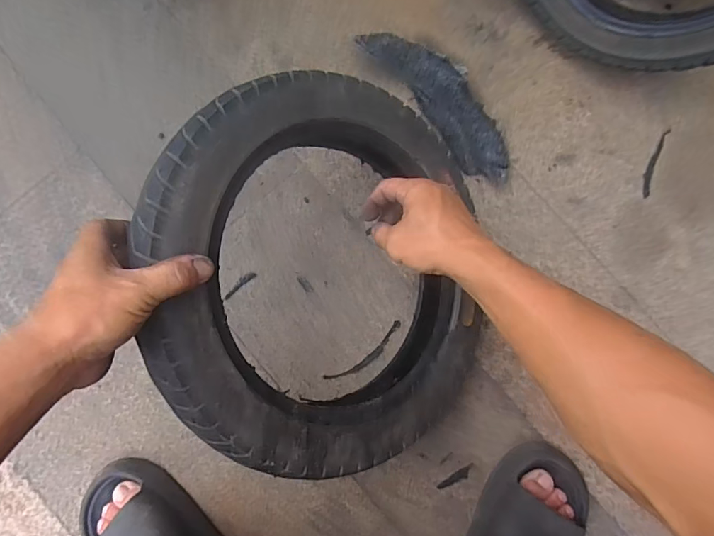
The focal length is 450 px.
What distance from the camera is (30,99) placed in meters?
0.59

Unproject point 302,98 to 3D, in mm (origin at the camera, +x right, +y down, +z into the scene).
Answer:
(-46, -144, 385)

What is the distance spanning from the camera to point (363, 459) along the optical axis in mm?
405

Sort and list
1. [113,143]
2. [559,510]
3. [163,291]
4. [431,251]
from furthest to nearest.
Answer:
[113,143], [559,510], [431,251], [163,291]

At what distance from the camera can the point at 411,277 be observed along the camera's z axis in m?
0.56

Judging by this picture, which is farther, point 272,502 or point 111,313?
point 272,502

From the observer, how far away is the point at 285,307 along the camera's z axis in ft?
1.84

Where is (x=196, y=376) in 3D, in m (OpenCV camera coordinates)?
(-0.115, 0.077, 0.324)

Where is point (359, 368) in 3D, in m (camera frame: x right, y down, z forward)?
(0.003, 0.122, 0.552)

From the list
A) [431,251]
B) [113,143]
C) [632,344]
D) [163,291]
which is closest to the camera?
[632,344]

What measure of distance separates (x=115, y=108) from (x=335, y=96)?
0.35m

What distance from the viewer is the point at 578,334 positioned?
274mm

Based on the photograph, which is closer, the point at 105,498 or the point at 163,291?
the point at 163,291

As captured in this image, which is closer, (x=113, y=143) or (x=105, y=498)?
(x=105, y=498)

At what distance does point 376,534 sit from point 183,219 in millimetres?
434

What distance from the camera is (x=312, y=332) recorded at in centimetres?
55.8

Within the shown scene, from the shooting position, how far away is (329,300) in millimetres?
561

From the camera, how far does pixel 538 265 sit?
0.56 m

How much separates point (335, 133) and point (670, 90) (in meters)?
0.45

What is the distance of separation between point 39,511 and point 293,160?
0.52m

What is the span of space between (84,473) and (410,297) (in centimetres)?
44.4

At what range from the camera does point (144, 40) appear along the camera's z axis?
597mm

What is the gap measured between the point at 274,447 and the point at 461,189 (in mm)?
321
